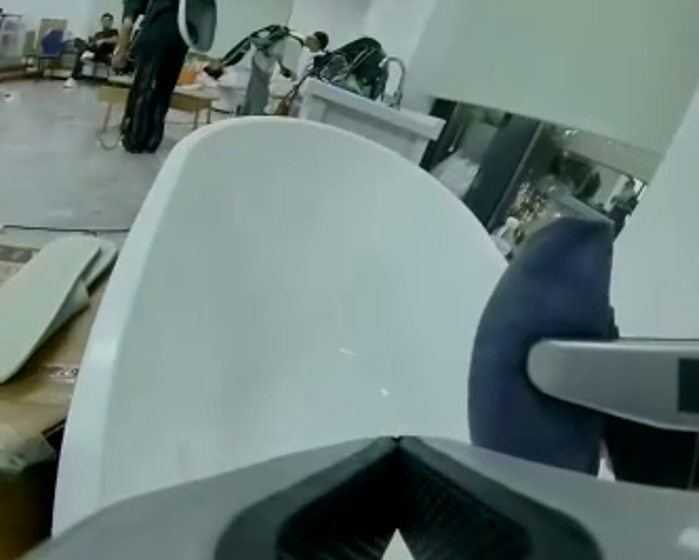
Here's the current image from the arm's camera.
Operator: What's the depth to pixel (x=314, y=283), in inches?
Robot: 34.2 inches.
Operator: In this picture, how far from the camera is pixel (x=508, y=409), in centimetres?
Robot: 12.6 centimetres.
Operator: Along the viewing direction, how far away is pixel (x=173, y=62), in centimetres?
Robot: 175.7 centimetres.
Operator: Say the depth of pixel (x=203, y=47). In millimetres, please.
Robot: 1704 millimetres.
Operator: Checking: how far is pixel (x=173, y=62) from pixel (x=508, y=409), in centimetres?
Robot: 252.3 centimetres.
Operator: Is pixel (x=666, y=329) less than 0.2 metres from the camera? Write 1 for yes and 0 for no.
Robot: 0
